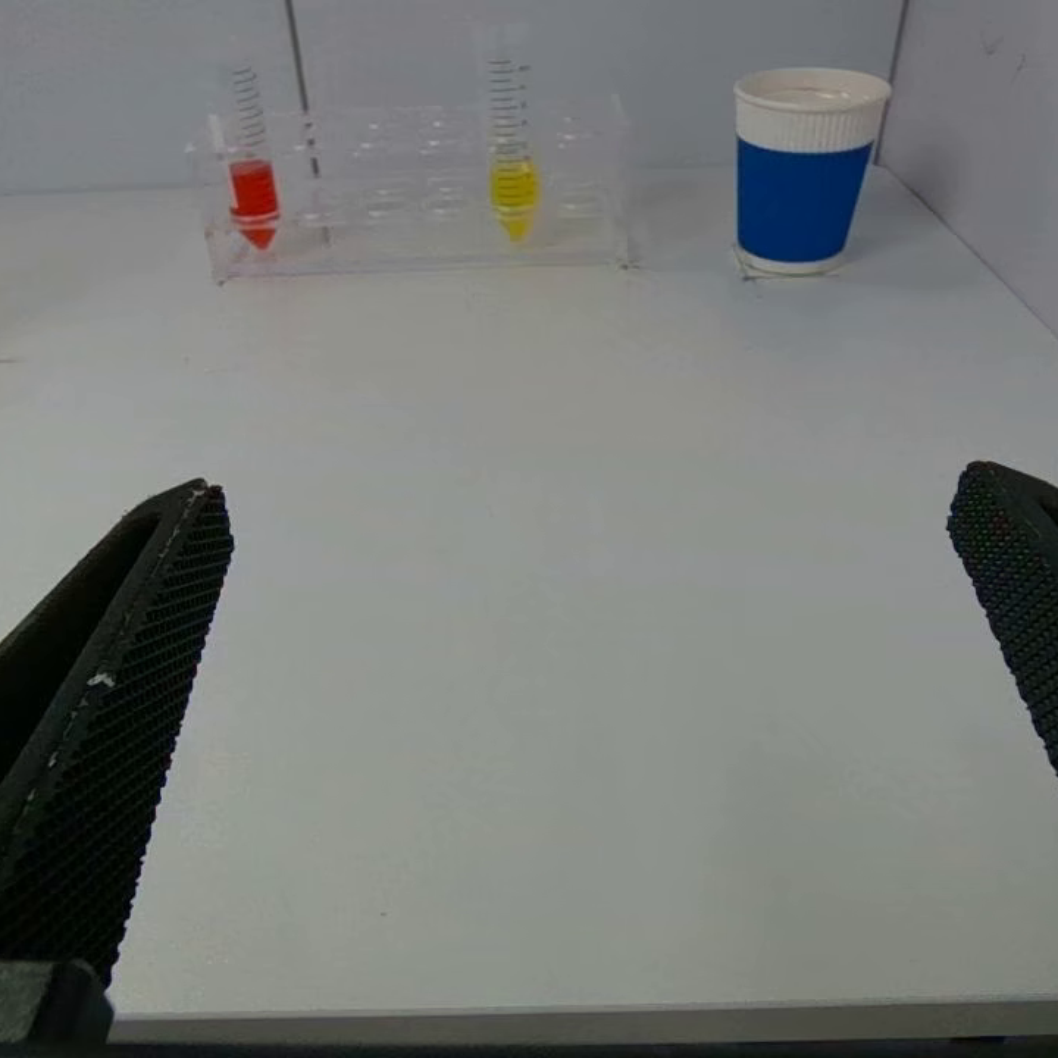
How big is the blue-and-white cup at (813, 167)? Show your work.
True size ≈ 11.1 cm
Edge pixels: (813, 68), (813, 272)
Size in pixels = 272 - 68 = 204 px
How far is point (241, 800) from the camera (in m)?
0.262
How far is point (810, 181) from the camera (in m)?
0.482
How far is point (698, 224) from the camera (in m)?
0.587
